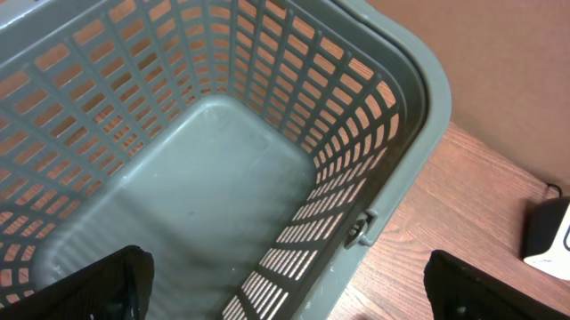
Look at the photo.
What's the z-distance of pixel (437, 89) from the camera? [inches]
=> 8.4 inches
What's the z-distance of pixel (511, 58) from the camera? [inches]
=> 17.5 inches
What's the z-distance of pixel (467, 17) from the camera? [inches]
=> 17.3 inches
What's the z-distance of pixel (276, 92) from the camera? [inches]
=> 16.6 inches
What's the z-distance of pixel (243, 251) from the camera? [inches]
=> 16.2 inches
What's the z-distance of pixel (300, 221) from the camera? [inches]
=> 14.1 inches
